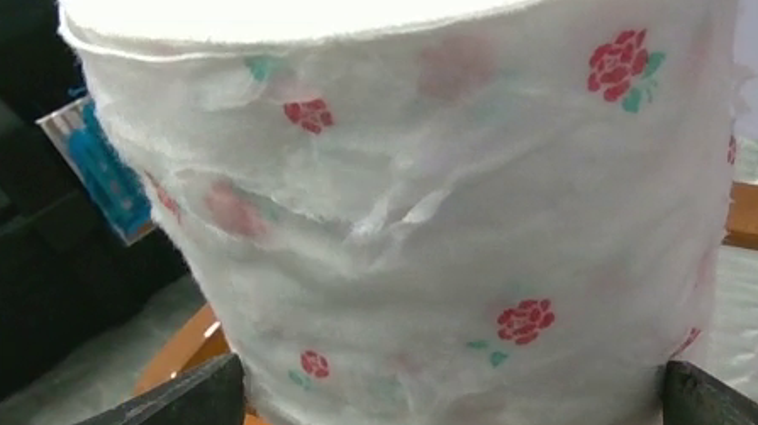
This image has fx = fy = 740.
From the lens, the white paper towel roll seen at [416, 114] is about 9 centimetres away.
